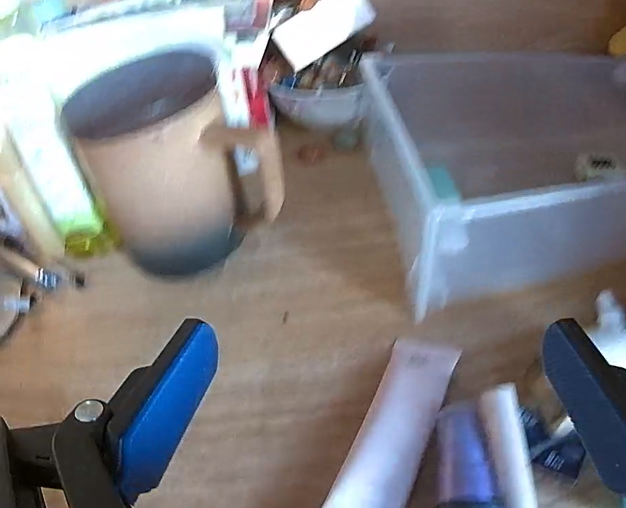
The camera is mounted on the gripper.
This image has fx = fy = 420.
Give the depth of the point at (156, 205) relative to the camera. Use millimetres.

203 millimeters

Find the distance between the point at (393, 336) and the camera. Use millimetres.

211 millimeters

Is it the point at (499, 370) or the point at (350, 37) that's farther from the camera?

the point at (350, 37)

Estimate depth: the point at (601, 272). Use millimetres.

212 millimeters

